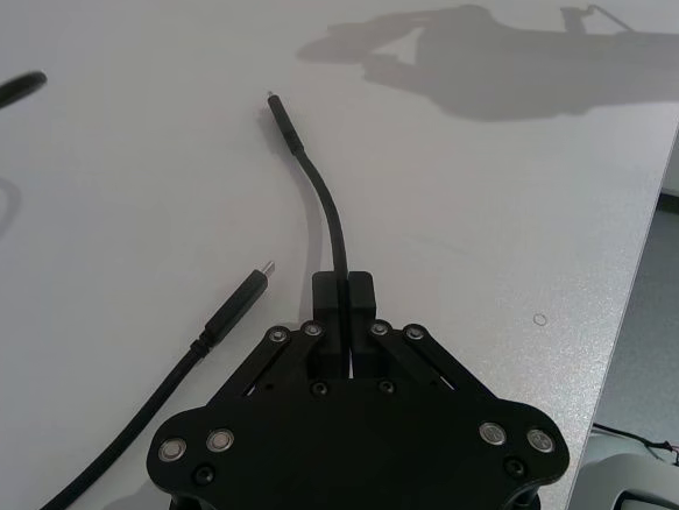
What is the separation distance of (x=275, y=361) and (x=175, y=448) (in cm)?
4.6

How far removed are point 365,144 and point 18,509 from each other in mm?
197

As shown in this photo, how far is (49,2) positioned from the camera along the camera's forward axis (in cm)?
31.9

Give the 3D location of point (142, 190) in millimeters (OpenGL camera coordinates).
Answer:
(-93, 31, -215)

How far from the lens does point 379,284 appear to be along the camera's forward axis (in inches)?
7.21

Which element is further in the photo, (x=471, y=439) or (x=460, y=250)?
(x=460, y=250)

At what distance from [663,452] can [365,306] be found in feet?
2.610

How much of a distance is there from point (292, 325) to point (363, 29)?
20.4 centimetres

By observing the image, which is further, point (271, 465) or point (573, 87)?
point (573, 87)

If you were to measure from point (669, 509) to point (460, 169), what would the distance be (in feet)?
1.802

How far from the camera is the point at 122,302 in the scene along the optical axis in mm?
181

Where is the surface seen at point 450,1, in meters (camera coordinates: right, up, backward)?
(0.073, 0.167, -0.303)

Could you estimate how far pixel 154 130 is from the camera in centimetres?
23.9

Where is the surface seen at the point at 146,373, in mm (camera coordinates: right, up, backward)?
(-70, -43, -164)

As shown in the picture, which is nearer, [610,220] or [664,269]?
[610,220]

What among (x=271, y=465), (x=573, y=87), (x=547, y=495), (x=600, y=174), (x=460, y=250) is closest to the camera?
(x=271, y=465)

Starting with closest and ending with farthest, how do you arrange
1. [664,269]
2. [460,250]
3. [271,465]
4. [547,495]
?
[271,465], [547,495], [460,250], [664,269]

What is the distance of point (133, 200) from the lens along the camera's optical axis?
21.2 centimetres

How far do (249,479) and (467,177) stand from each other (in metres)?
0.166

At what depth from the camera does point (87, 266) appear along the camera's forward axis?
191 millimetres

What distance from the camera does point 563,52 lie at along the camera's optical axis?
266mm

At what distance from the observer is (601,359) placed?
0.163 m

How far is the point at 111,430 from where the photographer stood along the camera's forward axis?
6.03 inches
